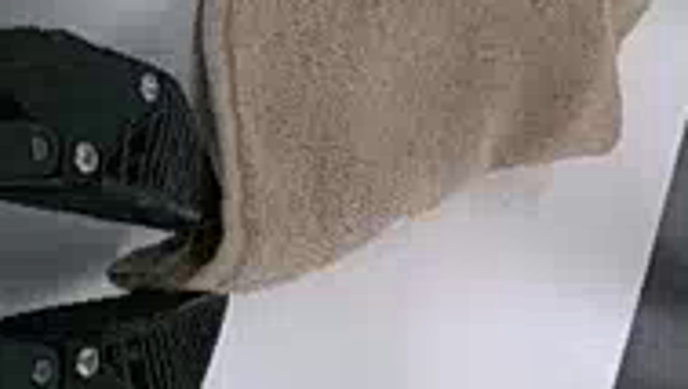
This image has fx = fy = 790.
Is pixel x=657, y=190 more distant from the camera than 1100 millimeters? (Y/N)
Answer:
N
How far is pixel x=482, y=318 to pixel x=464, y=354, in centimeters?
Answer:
2.2
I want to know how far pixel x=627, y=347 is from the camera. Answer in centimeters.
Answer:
374.3
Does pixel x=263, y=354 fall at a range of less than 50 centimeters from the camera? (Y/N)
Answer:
Y
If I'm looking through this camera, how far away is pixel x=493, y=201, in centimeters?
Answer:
37.9
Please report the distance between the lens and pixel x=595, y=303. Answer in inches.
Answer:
20.3
